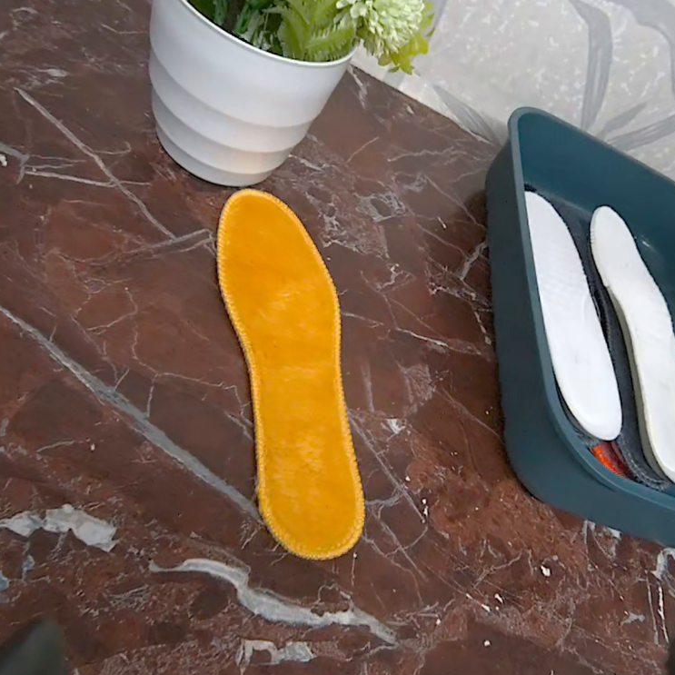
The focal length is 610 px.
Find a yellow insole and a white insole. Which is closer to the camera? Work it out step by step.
Yellow insole: at (276, 283), depth ≈ 39.6 cm
White insole: at (567, 302), depth ≈ 45.1 cm
Comparison: 39.6 < 45.1
Closer to the camera: yellow insole
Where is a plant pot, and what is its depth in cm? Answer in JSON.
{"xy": [240, 102], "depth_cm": 36.1}
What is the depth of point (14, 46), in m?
0.415
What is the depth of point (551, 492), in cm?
37.3
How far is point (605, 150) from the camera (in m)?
0.577
